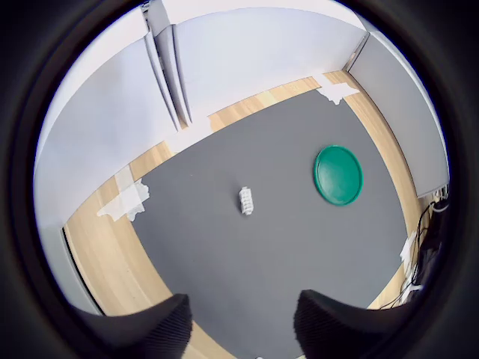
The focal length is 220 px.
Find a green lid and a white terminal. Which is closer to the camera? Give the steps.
Green lid: pixel (338, 174), depth ~ 26.7 cm
White terminal: pixel (246, 200), depth ~ 23.4 cm
Compare the depths: 23.4 < 26.7
Closer to the camera: white terminal
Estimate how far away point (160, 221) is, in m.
0.243
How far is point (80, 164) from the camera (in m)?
0.162
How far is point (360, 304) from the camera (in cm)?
22.5
